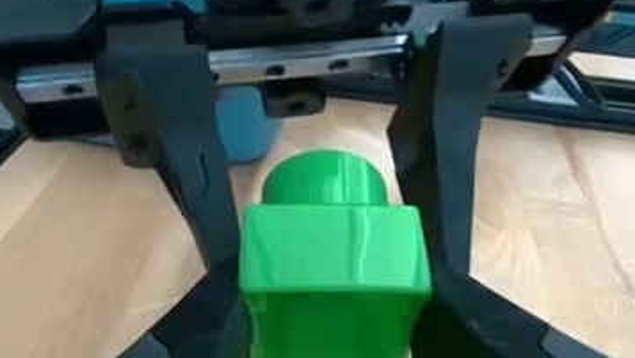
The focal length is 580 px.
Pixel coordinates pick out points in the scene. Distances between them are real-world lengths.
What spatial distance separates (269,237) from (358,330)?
21 millimetres

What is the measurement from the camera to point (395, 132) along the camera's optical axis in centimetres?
19.2

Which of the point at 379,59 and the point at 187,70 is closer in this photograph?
the point at 187,70

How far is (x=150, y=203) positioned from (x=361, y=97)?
231mm

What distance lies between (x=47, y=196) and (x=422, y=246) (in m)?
0.341

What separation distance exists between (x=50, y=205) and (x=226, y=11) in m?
0.255

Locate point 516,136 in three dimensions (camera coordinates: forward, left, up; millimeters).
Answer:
(499, -166, 36)

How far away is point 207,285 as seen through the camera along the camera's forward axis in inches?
3.59

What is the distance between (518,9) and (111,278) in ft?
0.820

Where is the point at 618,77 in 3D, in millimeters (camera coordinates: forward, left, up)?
(580, -288, 97)

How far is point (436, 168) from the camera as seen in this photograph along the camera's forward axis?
156 millimetres

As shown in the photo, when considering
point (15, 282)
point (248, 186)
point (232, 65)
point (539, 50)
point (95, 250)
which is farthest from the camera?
point (248, 186)

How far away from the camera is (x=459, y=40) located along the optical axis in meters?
0.159

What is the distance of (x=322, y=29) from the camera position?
17.5 centimetres

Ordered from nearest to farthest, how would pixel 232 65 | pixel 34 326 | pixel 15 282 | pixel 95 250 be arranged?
pixel 232 65, pixel 34 326, pixel 15 282, pixel 95 250

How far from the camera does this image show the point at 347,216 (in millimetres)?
95

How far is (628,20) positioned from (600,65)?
157.7 cm

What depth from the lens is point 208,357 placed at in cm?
6.8

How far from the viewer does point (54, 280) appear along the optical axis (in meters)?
0.313

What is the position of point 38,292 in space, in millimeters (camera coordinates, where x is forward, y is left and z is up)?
(304, 153, -62)

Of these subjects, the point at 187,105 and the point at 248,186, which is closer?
the point at 187,105

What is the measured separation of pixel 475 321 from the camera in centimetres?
8.0

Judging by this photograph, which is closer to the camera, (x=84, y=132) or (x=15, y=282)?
(x=84, y=132)
